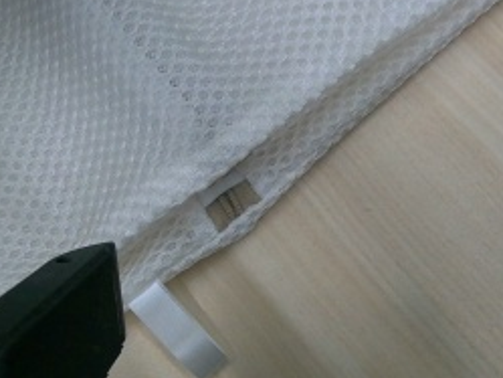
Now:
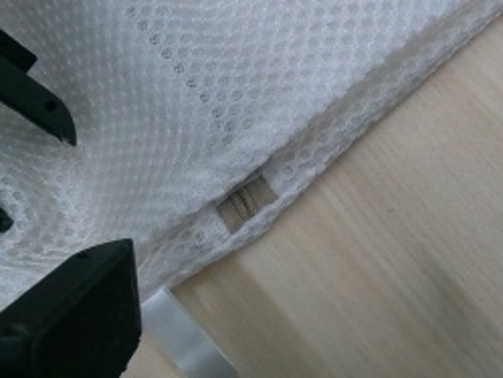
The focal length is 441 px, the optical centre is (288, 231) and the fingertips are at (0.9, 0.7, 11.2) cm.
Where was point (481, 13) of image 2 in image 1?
[442, 32]
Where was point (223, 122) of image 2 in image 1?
[205, 119]
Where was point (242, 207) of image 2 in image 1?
[229, 208]
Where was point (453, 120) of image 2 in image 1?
[422, 128]
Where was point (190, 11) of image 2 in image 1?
[173, 18]
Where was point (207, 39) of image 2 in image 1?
[189, 43]
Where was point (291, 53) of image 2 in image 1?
[270, 58]
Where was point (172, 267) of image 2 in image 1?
[165, 263]
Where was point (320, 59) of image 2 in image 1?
[295, 64]
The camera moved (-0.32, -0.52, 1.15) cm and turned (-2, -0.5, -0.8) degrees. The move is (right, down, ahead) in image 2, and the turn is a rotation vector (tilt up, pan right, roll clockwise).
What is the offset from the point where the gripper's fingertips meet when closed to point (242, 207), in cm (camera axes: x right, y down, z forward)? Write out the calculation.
Same point in image 1: (229, 208)
Lens distortion: small
Without the rotation = (229, 208) rotated by (2, 0.5, 0.8) degrees = (233, 192)
Parallax in y = 192 - 207 = -15 px
Pixels from centre = 192 - 231 = -39 px
Depth = (focal length * move down - pixels from centre * move ahead) / parallax = (441 * (-0.52) - (-39) * 1.15) / (-15) = (-229.32 - (-44.85)) / (-15) = -184.47 / (-15) = 12.3 cm
Right of the camera = (x - centre x) * depth / focal length = (242 - 288) * 12.3 / 441 = -1.3 cm
Down from the camera = (y - centre y) * depth / focal length = (207 - 231) * 12.3 / 441 = -0.7 cm
From the fingertips = (right, down, depth) - fingertips = (-1.3, -0.7, 12.3) - (0.9, 0.7, 11.2) = (-2.2, -1.4, 1.1) cm
Would closing now pinch that exact spot? maybe
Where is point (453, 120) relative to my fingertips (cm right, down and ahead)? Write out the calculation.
Same point in image 1: (422, 128)
Lens distortion: small
Without the rotation = (422, 128) rotated by (2, 0.5, 0.8) degrees = (429, 113)
Parallax in x = 429 - 453 = -24 px
Pixels from centre = 429 - 288 = 141 px
Depth = (focal length * move right - pixels from centre * move ahead) / parallax = (441 * (-0.32) - 141 * 1.15) / (-24) = (-141.12 - 162.15) / (-24) = -303.27 / (-24) = 12.6 cm
Right of the camera = (x - centre x) * depth / focal length = (453 - 288) * 12.6 / 441 = 4.7 cm
Down from the camera = (y - centre y) * depth / focal length = (120 - 231) * 12.6 / 441 = -3.2 cm
From the fingertips = (right, down, depth) - fingertips = (4.7, -3.2, 12.6) - (0.9, 0.7, 11.2) = (3.8, -3.9, 1.4) cm
Would closing now pinch that exact spot? no
